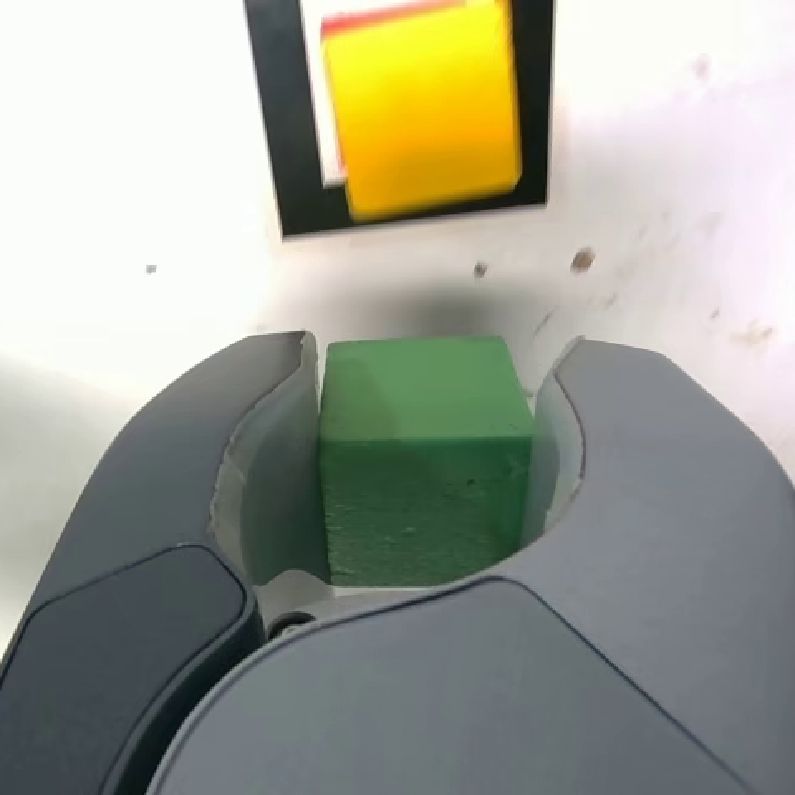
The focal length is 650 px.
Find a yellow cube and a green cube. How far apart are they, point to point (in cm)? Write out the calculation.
Yellow cube: pixel (423, 83), depth ≈ 14.3 cm
Green cube: pixel (451, 472), depth ≈ 11.8 cm
Gap in the image plane ≈ 8.4 cm
Depth gap = 14.3 − 11.8 = 2.5 cm
Straight-line distance = √(gap in the image plane² + depth gap²) = √(8.4² + 2.5²) = 8.8 cm
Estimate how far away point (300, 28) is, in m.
0.21
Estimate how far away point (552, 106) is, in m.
0.22
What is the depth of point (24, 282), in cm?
25.4
